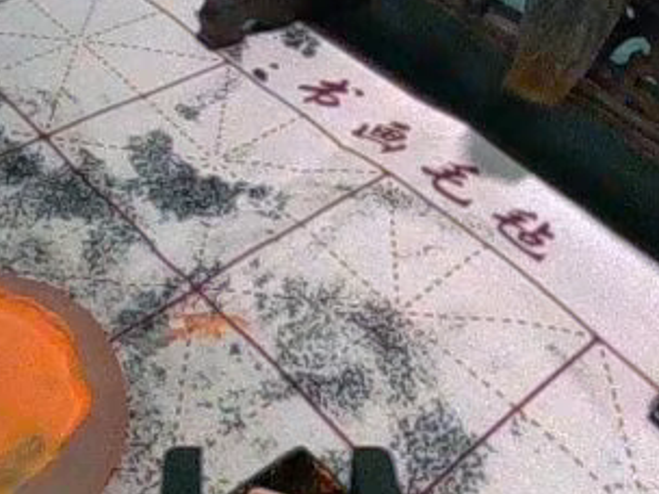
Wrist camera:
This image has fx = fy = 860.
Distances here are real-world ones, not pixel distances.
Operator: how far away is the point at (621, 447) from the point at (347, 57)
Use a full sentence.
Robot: The distance of the point at (347, 57) from the point at (621, 447) is about 21.5 centimeters.
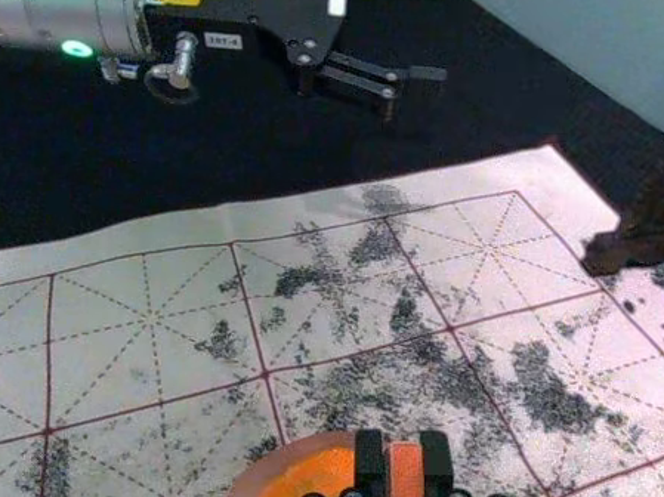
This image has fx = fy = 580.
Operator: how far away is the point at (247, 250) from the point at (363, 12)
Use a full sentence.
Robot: The distance of the point at (363, 12) from the point at (247, 250) is about 40.3 centimeters.
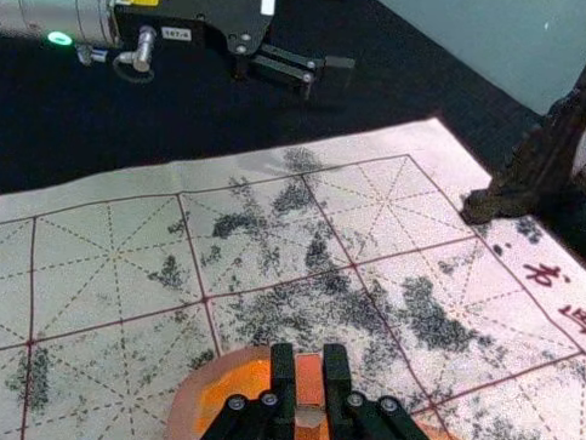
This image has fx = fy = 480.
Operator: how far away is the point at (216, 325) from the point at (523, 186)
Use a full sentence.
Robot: The distance of the point at (523, 186) from the point at (216, 325) is about 23.1 centimeters.
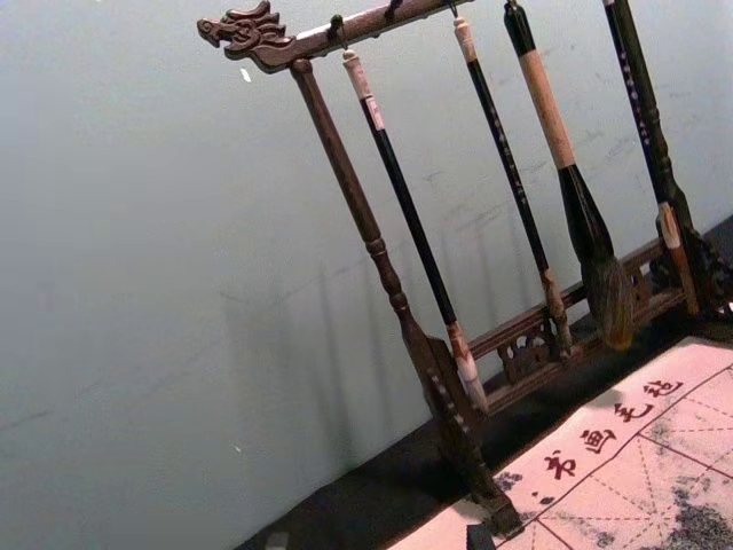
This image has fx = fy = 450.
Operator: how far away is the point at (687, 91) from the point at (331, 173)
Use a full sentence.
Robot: The distance of the point at (331, 173) from the point at (687, 91) is about 41.6 centimeters.
